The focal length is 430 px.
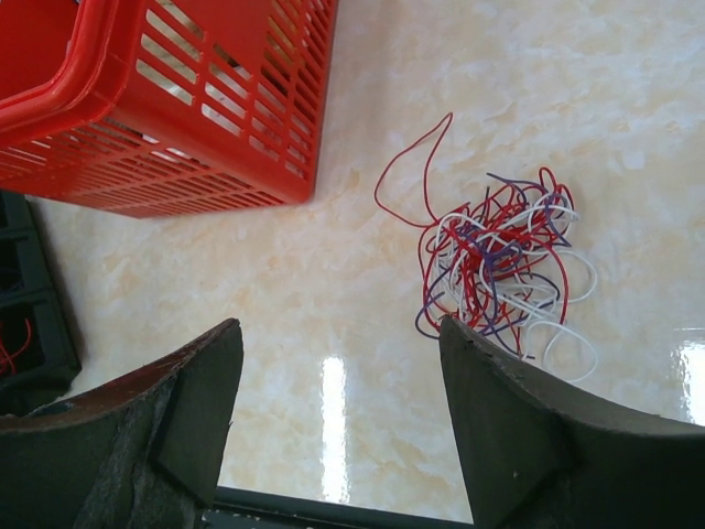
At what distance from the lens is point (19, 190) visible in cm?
39.2

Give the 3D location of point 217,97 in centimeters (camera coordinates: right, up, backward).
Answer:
(-9.7, 12.3, -31.0)

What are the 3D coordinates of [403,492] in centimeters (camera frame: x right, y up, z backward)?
(3.8, -16.6, -31.8)

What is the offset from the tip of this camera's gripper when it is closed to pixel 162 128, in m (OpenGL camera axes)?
(-0.106, 0.101, -0.099)

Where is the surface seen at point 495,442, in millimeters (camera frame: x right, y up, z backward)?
(31, -38, -95)

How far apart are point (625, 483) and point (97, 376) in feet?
1.909

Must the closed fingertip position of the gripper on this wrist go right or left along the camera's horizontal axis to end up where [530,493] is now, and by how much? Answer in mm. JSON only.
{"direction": "right", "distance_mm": 36}

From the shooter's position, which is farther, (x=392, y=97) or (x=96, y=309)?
(x=96, y=309)

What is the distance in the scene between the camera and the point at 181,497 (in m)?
0.092

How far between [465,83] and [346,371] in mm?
266

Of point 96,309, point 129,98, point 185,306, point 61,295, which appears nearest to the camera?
point 129,98

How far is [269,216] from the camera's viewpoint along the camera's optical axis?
440 millimetres

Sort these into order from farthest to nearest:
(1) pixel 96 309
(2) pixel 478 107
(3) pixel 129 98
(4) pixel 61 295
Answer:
(4) pixel 61 295 > (1) pixel 96 309 > (2) pixel 478 107 > (3) pixel 129 98

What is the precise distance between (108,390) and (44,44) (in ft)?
1.676

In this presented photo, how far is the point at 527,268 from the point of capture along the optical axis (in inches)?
12.24

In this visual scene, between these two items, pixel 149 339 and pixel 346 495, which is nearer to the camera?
pixel 346 495

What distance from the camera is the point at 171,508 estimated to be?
87mm

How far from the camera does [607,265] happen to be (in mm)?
288

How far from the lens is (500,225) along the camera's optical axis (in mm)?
272

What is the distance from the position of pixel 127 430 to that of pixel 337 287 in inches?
12.41

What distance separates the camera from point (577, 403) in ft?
0.257

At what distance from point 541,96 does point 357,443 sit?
310 millimetres

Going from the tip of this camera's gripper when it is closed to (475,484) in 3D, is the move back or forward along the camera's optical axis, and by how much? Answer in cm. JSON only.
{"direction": "back", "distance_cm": 4.1}

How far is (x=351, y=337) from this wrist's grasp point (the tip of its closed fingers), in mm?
221

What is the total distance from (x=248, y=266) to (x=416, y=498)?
0.856 ft

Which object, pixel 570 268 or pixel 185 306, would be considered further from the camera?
pixel 185 306

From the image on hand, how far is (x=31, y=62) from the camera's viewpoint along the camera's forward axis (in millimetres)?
427
